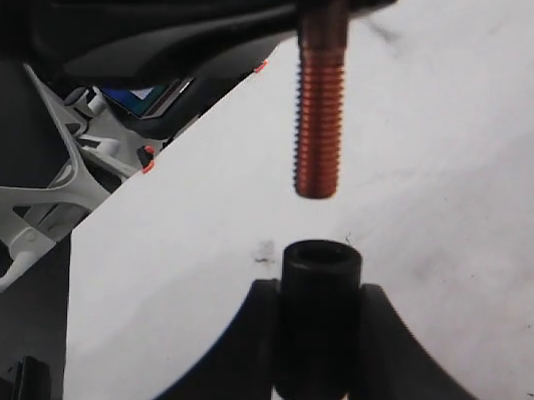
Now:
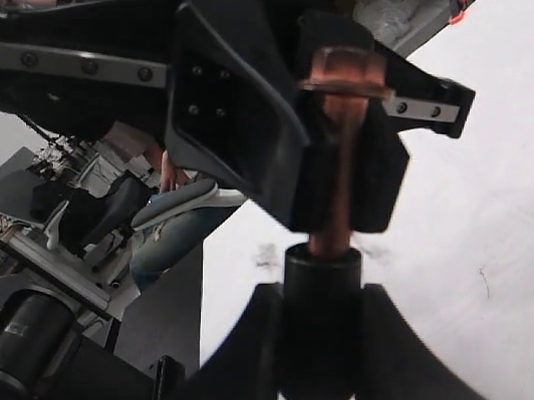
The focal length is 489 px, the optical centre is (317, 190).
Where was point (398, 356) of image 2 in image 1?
on the gripper
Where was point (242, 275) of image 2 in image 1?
[110, 261]
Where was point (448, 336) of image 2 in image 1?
hidden
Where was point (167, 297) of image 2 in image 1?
[27, 296]
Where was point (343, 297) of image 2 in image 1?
on the gripper
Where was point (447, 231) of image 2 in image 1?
hidden
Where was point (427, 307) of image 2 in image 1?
hidden
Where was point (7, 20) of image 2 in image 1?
moved
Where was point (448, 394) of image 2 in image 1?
on the gripper
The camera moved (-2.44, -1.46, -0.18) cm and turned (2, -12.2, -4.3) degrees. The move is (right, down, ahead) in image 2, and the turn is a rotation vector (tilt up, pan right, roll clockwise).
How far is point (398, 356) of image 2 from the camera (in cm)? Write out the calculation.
Match in image 1: it moves with the camera, so can't triangulate
Estimated depth: about 8.4 cm
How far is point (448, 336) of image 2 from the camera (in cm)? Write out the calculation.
Match in image 1: hidden, so can't triangulate
Estimated depth: about 30.9 cm
